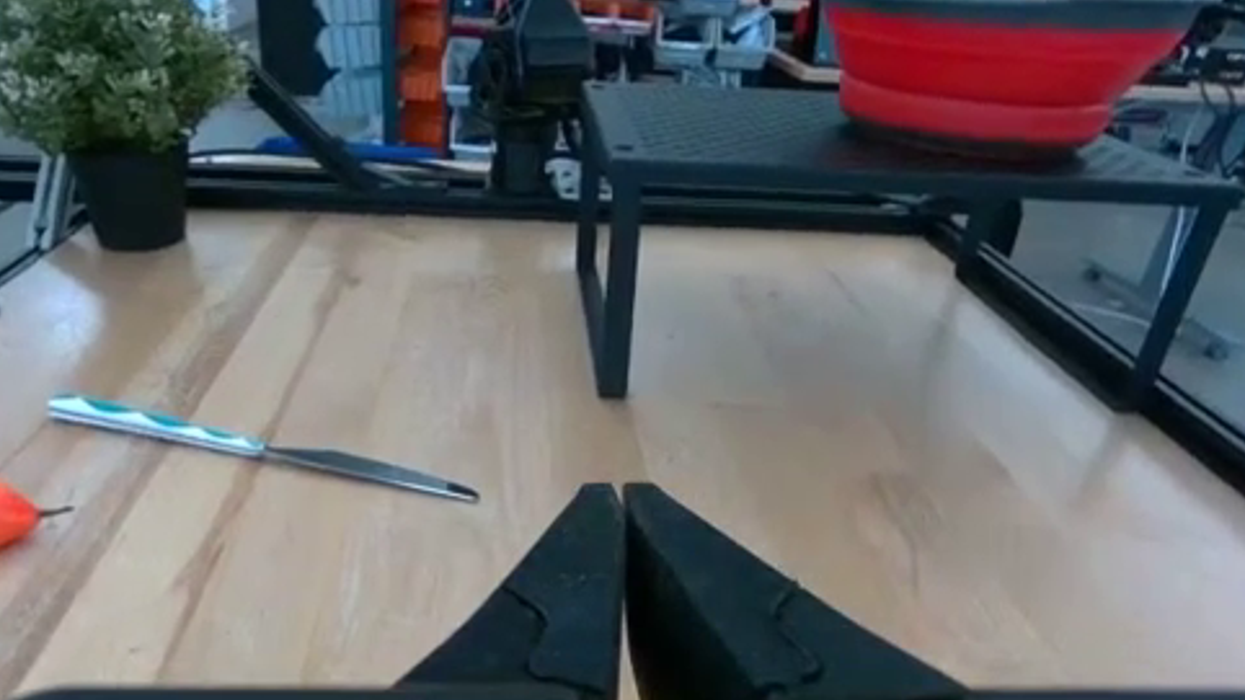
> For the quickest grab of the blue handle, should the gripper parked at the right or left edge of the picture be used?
left
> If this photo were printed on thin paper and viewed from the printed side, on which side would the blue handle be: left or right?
left
